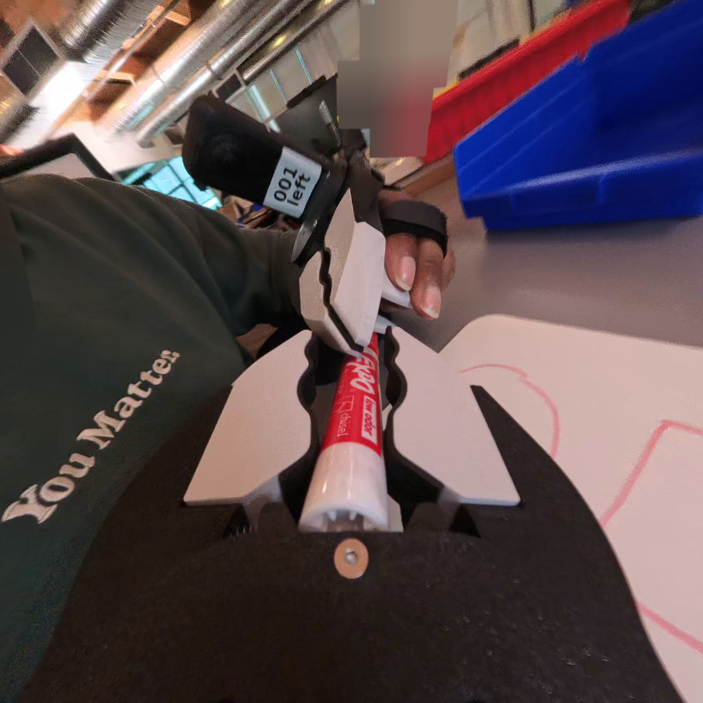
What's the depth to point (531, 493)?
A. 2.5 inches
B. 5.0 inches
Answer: A
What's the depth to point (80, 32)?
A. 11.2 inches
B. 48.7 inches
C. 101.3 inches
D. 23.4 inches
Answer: C
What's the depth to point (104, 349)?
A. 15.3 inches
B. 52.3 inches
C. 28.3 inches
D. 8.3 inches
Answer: D
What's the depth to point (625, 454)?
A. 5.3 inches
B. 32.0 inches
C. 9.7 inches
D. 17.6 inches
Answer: A
